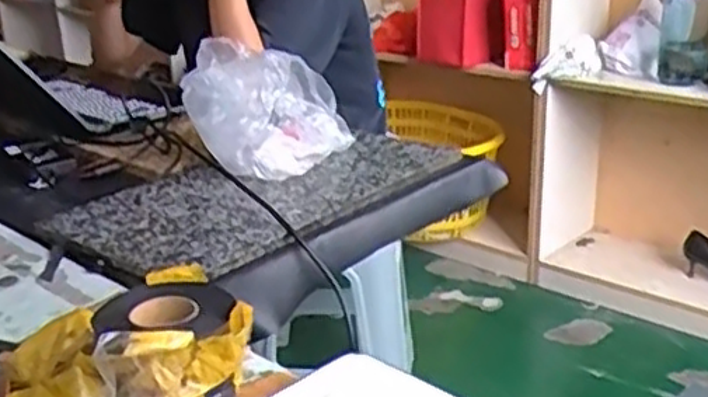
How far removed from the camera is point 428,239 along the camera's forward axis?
8.658 feet

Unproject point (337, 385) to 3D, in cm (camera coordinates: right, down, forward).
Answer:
(-1.3, 14.5, 69.9)

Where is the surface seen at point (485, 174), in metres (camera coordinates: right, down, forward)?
(0.175, -0.031, 1.215)

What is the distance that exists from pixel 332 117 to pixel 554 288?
1.45 metres

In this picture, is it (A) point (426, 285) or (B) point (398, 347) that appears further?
(A) point (426, 285)

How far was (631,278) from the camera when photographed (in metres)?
2.47

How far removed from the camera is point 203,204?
43.26 inches

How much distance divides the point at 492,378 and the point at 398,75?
0.92 m

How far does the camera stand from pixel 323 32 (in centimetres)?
148.9

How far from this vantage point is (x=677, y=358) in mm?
2172

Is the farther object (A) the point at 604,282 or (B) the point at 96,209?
(A) the point at 604,282

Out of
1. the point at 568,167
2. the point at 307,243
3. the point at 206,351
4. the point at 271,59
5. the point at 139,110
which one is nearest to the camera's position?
the point at 206,351

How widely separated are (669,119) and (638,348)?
2.091 feet

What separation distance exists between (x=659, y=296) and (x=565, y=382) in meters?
0.39

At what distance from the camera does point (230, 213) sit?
3.488 feet

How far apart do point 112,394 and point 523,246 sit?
6.717 ft

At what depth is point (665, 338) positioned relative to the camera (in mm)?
2202

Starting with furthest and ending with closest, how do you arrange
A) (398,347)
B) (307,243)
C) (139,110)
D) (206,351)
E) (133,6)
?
(398,347) → (133,6) → (139,110) → (307,243) → (206,351)

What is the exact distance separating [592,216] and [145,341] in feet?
7.32

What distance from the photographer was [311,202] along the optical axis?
1086mm

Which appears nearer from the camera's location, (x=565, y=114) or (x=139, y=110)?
(x=139, y=110)

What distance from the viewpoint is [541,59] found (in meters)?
2.27

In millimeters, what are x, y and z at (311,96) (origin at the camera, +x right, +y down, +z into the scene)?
(-59, -143, 1270)
